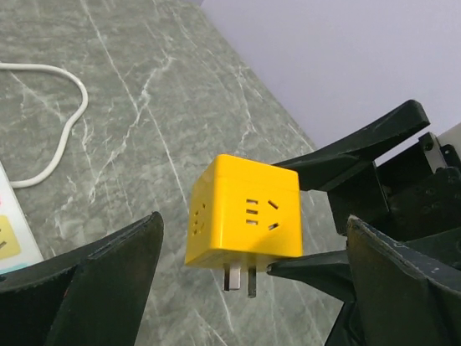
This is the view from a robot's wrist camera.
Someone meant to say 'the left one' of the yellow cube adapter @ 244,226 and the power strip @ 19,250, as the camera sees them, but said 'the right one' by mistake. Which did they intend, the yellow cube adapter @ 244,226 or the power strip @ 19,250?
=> The power strip.
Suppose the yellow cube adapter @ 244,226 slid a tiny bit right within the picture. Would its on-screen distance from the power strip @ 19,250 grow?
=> Yes.
